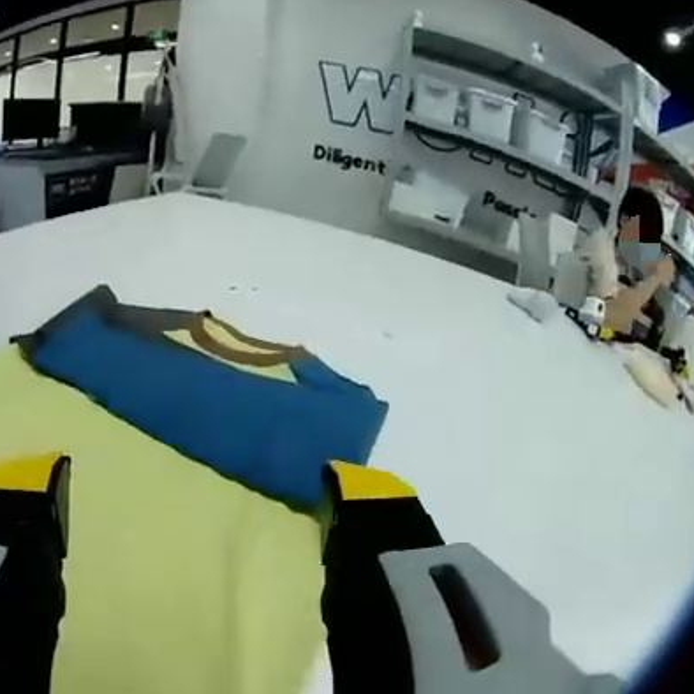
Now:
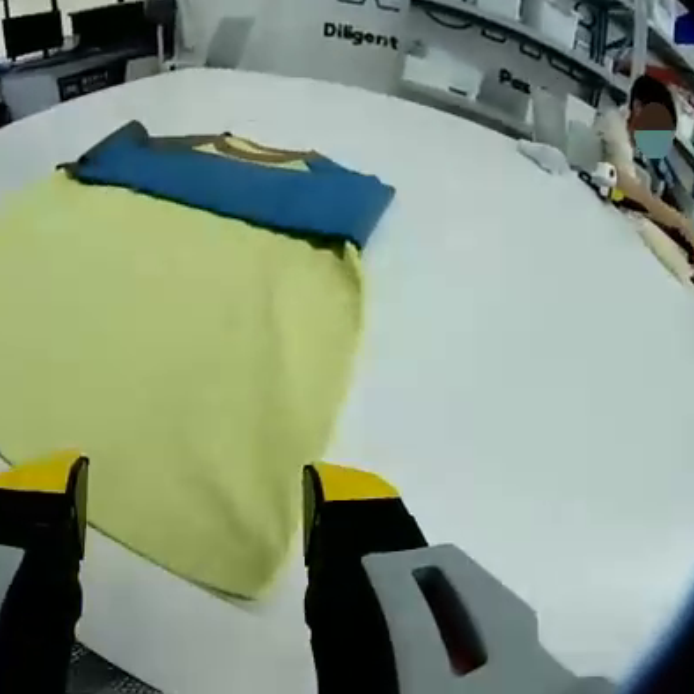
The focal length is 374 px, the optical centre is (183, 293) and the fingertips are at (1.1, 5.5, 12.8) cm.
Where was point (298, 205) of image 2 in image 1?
[276, 447]
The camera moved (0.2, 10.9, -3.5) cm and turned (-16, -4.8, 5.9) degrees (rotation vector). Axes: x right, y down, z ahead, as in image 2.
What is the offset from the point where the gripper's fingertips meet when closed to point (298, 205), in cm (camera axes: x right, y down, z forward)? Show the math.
Same point in image 1: (276, 447)
Lens distortion: too large to triangulate
Depth ≈ 30.9 cm
Right of the camera ≈ 10.0 cm
Down from the camera ≈ -7.7 cm
Offset = (right, down, depth) - fingertips = (10.0, -7.7, 30.9) - (1.1, 5.5, 12.8) = (8.9, -13.2, 18.1) cm
Would the fingertips close on that exact spot? no
